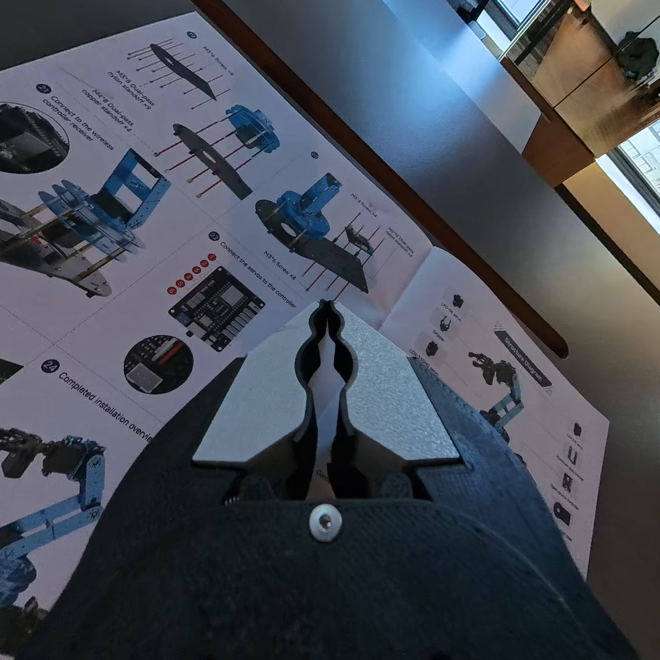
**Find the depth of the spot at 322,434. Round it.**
5 inches

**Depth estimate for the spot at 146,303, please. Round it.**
5 inches

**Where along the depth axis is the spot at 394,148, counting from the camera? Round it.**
8 inches

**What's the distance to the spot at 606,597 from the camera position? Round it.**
7 inches

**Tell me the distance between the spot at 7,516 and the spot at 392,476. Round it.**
5 inches

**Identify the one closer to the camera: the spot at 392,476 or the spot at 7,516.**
the spot at 392,476

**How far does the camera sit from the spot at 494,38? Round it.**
80 inches

